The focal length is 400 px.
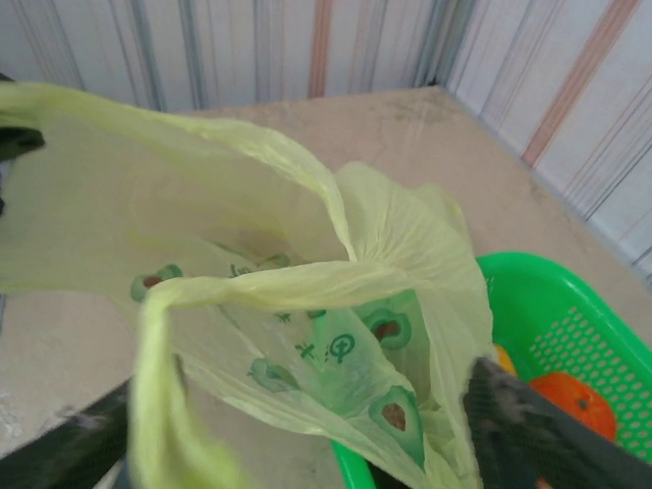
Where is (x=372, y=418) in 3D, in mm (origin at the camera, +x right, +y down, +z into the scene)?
(26, 95, 216)

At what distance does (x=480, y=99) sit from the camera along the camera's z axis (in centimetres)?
75.3

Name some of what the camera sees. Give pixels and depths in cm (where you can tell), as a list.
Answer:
- basket (571, 317): 36.1 cm
- bag (387, 234)
- orange fruit (571, 402): 31.3 cm

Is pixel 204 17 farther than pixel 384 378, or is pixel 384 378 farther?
pixel 204 17

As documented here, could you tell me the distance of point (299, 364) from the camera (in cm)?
24.3

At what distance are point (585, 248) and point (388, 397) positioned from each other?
448 millimetres

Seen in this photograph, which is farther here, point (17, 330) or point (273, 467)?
point (17, 330)

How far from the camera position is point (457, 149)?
0.656m

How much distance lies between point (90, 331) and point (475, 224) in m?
0.472

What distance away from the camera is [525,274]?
0.375 m

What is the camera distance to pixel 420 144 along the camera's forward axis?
2.148ft

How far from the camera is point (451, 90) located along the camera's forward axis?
820 millimetres

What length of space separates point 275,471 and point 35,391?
0.221 meters

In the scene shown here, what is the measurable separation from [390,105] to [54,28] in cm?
53.6

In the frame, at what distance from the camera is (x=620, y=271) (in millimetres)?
510

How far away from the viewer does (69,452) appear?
0.061 meters

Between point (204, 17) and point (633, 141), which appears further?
point (204, 17)

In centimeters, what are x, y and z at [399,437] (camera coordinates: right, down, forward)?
(4.0, 10.2, 20.9)
